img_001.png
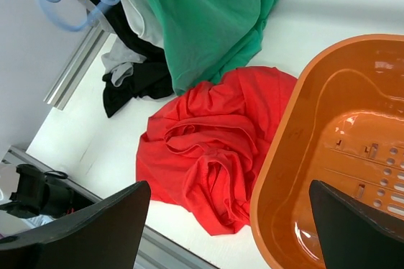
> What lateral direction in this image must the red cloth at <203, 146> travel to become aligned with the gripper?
right
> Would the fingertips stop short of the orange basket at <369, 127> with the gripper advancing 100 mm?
Yes.
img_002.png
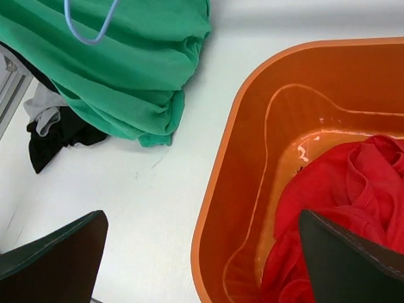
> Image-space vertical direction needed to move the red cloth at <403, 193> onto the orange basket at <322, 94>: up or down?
up
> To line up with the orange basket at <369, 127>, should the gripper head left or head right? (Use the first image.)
right
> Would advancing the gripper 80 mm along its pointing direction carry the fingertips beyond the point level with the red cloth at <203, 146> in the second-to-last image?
No.
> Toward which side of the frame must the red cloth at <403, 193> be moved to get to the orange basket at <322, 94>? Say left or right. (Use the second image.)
left
